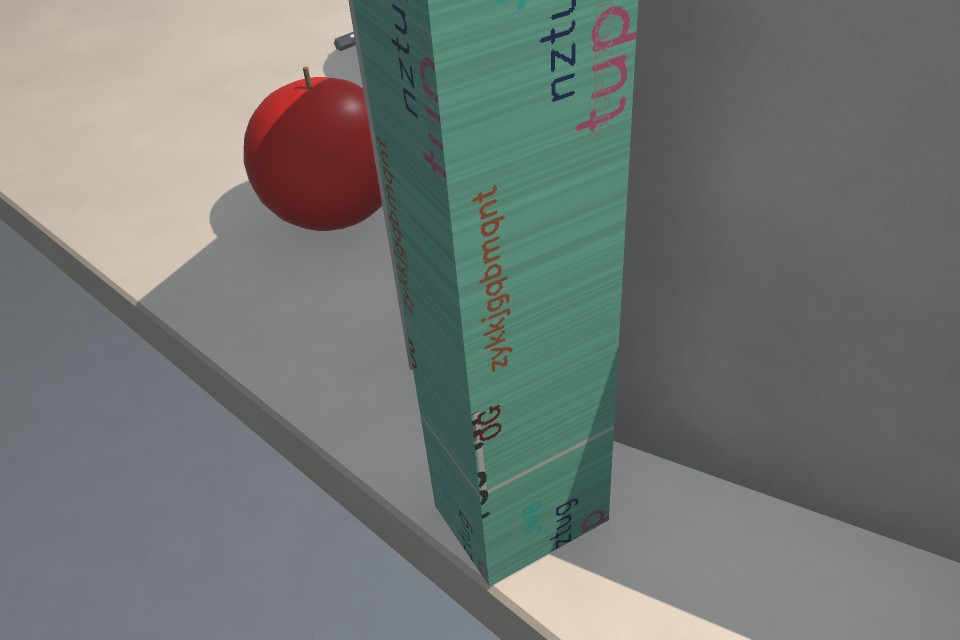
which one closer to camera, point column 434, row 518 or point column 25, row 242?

point column 434, row 518

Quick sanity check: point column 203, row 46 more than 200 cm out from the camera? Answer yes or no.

No

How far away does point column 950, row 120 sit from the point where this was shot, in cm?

19.6

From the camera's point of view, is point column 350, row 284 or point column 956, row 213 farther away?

point column 350, row 284

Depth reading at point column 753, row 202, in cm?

23.3

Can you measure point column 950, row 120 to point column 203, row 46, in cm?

54.2

